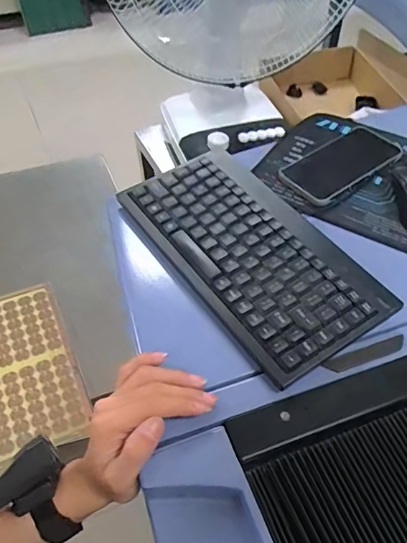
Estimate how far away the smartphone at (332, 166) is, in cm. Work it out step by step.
Edge pixels: (295, 191), (386, 140)
Physical span parallel to the image plane ≈ 13.1 cm
Span in the image = √((386 − 295)² + (191 − 140)²) = 104 px
Focal length ≈ 470 px
Depth = focal length × physical span / span in the image = 470 × 13.1 / 104 = 59.2 cm
